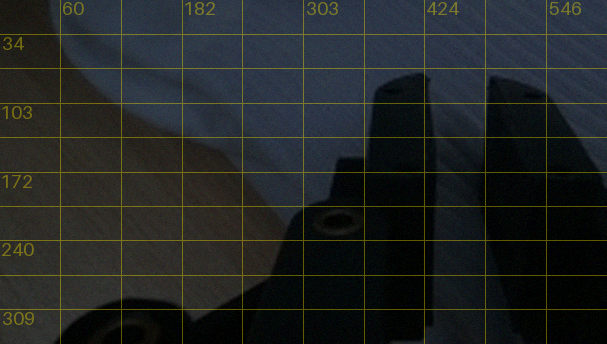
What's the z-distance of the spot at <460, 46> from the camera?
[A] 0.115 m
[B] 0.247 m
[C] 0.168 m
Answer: [A]
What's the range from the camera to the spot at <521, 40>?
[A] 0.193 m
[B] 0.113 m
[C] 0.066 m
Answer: [B]
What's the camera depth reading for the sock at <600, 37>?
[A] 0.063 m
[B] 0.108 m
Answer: [B]
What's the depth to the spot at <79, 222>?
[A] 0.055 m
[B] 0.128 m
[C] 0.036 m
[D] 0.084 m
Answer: [B]
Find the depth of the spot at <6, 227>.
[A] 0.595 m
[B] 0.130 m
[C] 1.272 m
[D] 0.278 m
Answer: [B]
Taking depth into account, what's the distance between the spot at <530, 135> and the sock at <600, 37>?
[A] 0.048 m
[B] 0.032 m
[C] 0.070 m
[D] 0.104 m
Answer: [A]
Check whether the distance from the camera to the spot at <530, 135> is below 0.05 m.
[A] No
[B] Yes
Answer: [A]
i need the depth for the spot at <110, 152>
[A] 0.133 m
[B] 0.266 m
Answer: [A]
